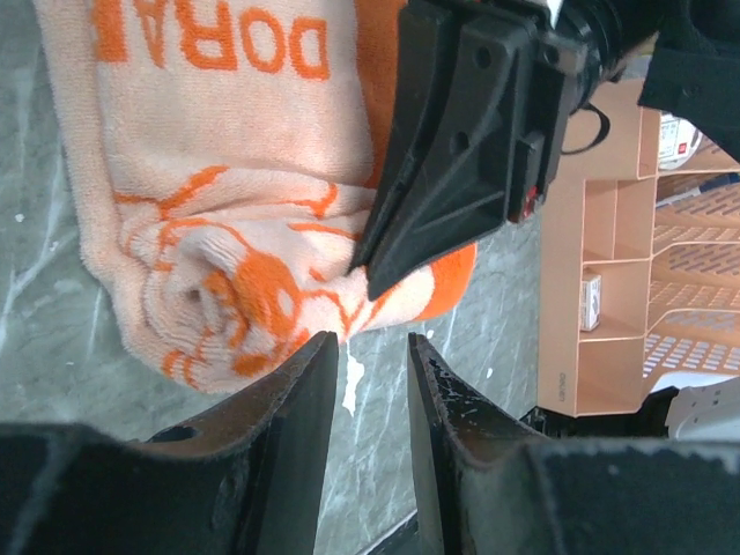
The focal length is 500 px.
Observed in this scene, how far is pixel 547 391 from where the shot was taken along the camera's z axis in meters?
0.527

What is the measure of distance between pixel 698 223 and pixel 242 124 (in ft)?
2.109

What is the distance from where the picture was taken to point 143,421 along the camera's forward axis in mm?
222

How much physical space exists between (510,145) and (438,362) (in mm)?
126

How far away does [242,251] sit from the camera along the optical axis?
0.180 meters

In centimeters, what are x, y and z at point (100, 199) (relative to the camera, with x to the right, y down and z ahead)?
(-10.1, -2.9, 19.1)

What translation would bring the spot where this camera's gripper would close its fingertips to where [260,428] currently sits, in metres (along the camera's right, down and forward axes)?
(-0.017, 0.005, -0.072)

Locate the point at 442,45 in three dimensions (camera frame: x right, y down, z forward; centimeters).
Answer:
(2.8, -8.9, 19.1)

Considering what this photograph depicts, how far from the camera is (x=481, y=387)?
1.446 ft

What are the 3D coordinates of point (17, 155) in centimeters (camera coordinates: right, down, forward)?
(-12.3, -4.3, 17.8)

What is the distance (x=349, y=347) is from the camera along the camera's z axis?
1.024 ft

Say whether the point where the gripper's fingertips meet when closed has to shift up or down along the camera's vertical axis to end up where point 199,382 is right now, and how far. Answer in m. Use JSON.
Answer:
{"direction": "down", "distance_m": 0.021}

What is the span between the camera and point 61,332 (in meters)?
0.194

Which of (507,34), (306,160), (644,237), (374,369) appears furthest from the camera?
(644,237)

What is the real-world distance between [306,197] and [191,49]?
0.075 meters

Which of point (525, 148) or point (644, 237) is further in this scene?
point (644, 237)

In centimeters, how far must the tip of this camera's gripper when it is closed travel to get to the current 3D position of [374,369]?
18.6

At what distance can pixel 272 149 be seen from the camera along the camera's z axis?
0.748 ft

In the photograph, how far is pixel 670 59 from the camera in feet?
0.698

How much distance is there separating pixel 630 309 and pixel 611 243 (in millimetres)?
79

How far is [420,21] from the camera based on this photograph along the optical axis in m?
0.192

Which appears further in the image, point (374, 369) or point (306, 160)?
point (374, 369)

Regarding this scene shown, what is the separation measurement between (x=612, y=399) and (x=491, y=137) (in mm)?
427

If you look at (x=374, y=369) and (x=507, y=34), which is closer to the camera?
(x=507, y=34)

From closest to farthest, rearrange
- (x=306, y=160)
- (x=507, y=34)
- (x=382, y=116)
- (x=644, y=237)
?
(x=507, y=34), (x=306, y=160), (x=382, y=116), (x=644, y=237)

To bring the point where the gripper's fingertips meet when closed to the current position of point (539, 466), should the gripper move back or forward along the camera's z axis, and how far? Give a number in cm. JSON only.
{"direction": "back", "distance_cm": 11.7}

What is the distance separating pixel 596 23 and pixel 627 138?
24.0 centimetres
